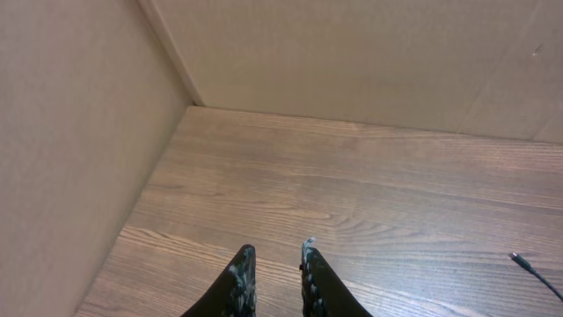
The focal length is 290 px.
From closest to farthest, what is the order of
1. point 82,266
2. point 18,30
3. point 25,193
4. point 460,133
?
1. point 18,30
2. point 25,193
3. point 82,266
4. point 460,133

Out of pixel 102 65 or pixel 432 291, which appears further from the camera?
pixel 102 65

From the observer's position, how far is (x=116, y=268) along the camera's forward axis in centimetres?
63.1

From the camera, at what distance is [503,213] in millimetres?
559

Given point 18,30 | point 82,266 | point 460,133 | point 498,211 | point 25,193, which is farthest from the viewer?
point 460,133

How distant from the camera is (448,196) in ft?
1.950

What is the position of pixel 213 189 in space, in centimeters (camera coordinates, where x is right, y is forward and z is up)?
(-16.8, 69.6, -7.5)

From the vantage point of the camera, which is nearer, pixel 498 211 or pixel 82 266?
pixel 498 211

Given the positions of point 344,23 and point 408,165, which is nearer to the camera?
point 344,23

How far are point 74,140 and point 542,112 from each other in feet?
3.036

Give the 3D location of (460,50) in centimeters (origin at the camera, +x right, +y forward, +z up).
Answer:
(31.6, 50.2, 19.2)

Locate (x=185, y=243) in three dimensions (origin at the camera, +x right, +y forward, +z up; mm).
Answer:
(-217, 636, -188)

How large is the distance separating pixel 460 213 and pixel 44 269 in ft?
2.662

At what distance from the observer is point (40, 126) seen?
49.3 centimetres

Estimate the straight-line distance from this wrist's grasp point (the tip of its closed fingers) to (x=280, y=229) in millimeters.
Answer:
535

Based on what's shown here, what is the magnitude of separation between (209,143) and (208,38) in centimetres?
26.9

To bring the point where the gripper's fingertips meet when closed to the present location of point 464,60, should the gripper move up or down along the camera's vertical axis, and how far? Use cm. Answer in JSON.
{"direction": "up", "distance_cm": 21.3}

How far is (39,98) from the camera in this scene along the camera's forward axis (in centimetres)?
48.6

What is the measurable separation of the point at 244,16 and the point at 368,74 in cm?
28.0

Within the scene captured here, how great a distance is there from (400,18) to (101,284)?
2.611ft

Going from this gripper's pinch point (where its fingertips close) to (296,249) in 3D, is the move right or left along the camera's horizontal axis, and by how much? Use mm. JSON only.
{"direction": "right", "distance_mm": 29}

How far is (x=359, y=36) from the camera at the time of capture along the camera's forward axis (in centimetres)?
53.4

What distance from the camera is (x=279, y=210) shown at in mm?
640

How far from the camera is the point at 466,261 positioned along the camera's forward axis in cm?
52.5

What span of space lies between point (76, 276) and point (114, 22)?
1.790 ft

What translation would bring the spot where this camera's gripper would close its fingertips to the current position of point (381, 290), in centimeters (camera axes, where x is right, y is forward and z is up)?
(18.3, 42.9, -20.8)

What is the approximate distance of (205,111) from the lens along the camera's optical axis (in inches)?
33.24
